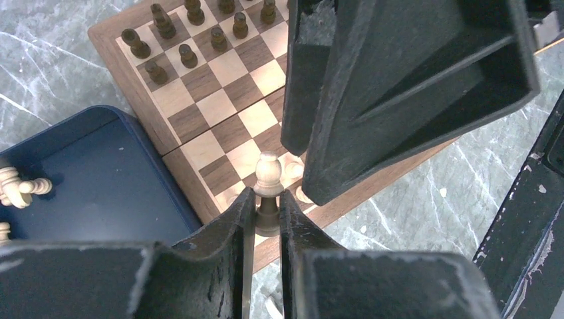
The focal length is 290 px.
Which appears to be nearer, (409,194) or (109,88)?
(109,88)

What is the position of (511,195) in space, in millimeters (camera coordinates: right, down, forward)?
(280, 41, 345)

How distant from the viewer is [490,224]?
34.1cm

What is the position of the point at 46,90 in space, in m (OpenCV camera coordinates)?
(-0.239, -0.072, 0.289)

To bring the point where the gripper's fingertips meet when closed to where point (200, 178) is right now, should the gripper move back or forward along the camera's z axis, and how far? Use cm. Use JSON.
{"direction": "forward", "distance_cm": 12.9}

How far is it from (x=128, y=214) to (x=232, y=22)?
221 millimetres

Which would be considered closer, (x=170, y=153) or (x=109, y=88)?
(x=170, y=153)

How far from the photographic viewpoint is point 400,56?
0.284 feet

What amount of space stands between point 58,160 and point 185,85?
0.149 m

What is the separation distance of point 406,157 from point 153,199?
0.262 metres

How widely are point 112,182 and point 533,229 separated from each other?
0.485 metres

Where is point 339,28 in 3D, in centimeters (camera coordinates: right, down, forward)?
(1.6, -3.7, 8.0)

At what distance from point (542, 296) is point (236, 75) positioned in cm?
43.5

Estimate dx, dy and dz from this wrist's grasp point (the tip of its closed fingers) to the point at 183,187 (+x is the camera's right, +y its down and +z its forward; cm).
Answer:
(-8.8, 0.7, 12.7)

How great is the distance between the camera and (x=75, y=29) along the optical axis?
0.296m

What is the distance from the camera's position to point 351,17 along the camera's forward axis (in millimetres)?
75

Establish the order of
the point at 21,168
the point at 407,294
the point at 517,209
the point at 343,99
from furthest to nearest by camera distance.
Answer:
the point at 517,209 → the point at 21,168 → the point at 343,99 → the point at 407,294

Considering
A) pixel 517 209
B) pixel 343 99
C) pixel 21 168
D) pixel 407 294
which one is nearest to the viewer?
pixel 407 294

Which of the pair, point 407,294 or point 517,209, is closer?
point 407,294

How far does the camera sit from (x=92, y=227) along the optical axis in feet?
0.937

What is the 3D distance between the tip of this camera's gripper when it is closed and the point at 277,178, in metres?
0.018

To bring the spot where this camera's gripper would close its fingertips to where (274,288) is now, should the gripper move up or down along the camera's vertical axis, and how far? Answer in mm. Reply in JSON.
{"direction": "down", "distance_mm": 118}

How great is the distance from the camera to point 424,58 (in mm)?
89

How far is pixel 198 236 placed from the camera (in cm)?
8.6

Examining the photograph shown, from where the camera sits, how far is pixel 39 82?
0.948 ft

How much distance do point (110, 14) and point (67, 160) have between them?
158 millimetres

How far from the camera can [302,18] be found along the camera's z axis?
0.386 feet
